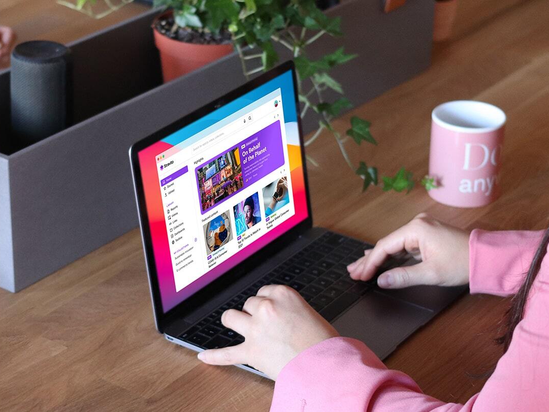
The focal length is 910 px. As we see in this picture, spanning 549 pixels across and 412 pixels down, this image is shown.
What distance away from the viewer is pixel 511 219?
1.18 m

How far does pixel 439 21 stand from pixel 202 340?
0.96 metres

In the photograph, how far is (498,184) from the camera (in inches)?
48.1

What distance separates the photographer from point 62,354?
2.98ft

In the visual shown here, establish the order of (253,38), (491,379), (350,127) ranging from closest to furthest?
1. (491,379)
2. (253,38)
3. (350,127)

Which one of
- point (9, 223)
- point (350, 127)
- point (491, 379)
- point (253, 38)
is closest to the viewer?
point (491, 379)

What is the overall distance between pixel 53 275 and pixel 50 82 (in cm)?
23

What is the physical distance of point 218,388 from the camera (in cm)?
87

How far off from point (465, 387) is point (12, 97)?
0.63 metres

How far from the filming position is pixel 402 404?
76 centimetres

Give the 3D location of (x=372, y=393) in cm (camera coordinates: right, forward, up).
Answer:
(8, 77, -16)

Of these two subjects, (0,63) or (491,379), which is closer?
(491,379)

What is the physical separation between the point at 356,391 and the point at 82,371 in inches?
11.0

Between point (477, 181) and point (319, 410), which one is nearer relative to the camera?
point (319, 410)

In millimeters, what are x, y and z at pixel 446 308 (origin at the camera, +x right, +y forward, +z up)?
(185, 998, -110)

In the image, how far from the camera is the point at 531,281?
80 cm

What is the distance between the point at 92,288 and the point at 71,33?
747 mm

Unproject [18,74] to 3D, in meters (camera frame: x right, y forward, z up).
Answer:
(-0.31, 1.08, 0.16)

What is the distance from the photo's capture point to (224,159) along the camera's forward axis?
962 mm

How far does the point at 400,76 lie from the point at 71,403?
90cm

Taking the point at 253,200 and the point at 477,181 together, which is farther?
the point at 477,181

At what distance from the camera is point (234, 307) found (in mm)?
962

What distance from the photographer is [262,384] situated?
0.88m
